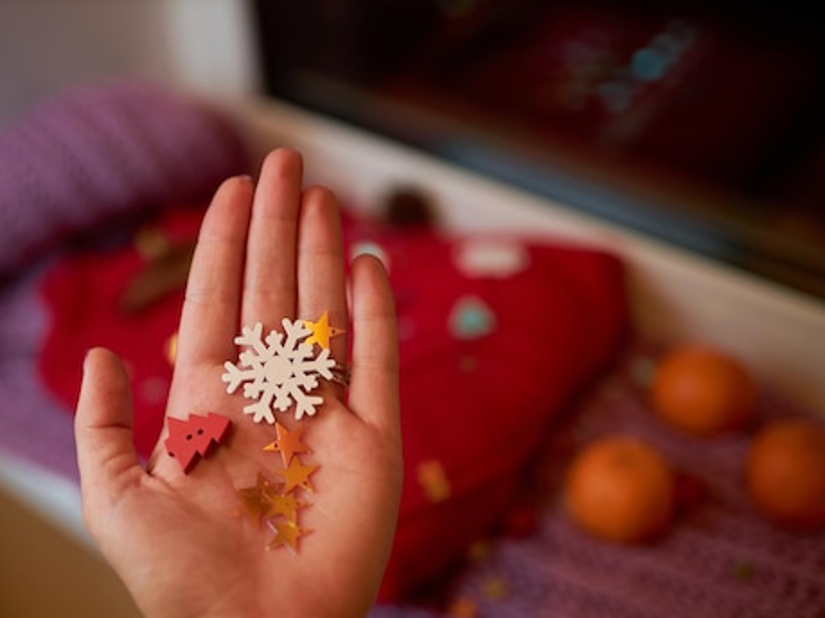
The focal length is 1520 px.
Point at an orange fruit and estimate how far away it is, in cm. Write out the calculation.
Location: (620, 489)
Edges: (572, 462), (671, 518)
Apparent span = sqrt((671 - 572)^2 + (518 - 462)^2) = 114 px
Actual span ≈ 5.6 cm
Distance from the camera = focal length * actual span / apparent span = 1520 * 5.6 / 114 = 74.7 cm
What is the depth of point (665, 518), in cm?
75.5
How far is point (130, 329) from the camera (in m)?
0.83
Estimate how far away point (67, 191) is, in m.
0.85
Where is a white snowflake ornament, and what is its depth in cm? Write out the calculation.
Location: (279, 370)
Edges: (227, 383), (331, 358)
Apparent span = sqrt((331 - 227)^2 + (383 - 358)^2) = 107 px
Actual span ≈ 4.5 cm
Distance from the camera = focal length * actual span / apparent span = 1520 * 4.5 / 107 = 63.9 cm
